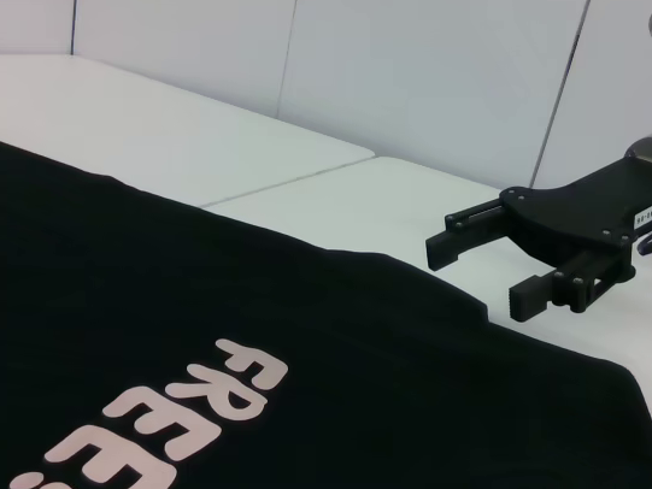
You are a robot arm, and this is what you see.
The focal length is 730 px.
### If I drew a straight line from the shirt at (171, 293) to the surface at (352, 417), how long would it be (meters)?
0.152 m.

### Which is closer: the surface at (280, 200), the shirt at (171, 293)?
The shirt at (171, 293).

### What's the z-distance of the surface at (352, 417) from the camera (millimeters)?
383 mm.

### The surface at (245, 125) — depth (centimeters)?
91.8 cm.

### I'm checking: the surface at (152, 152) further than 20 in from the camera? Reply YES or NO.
YES.

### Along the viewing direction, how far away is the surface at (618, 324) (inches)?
22.5 in.

